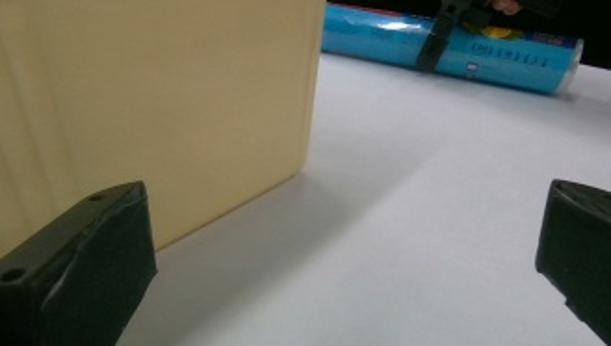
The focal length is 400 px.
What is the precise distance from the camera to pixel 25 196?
0.450ft

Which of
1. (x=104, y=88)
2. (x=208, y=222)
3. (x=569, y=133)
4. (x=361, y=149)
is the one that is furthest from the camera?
(x=569, y=133)

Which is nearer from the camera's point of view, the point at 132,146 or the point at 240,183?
the point at 132,146

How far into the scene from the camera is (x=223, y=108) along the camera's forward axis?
0.195 meters

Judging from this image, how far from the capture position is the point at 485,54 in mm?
436

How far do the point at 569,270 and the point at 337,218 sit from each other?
15.8 centimetres

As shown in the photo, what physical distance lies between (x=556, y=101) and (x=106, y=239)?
475mm

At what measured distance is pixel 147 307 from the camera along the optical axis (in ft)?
0.570

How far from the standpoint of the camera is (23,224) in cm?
14.0

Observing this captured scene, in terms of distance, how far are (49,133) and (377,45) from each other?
0.407 metres

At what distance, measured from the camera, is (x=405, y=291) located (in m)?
0.194

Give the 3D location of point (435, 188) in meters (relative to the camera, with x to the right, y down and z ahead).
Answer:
(0.087, 0.011, 0.270)

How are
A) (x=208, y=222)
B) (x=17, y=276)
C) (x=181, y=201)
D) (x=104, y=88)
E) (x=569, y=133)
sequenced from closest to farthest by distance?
(x=17, y=276), (x=104, y=88), (x=181, y=201), (x=208, y=222), (x=569, y=133)

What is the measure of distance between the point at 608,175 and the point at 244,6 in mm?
296

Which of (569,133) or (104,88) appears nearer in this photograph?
(104,88)

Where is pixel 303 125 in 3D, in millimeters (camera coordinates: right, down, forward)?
(-1, -30, 251)

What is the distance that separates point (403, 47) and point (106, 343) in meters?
0.455

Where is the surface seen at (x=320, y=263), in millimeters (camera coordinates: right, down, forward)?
(7, 45, 204)

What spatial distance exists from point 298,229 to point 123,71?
121 mm

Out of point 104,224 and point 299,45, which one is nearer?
point 104,224

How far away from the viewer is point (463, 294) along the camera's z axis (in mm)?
195

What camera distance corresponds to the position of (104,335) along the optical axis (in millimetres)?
74

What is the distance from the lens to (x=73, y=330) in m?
0.064
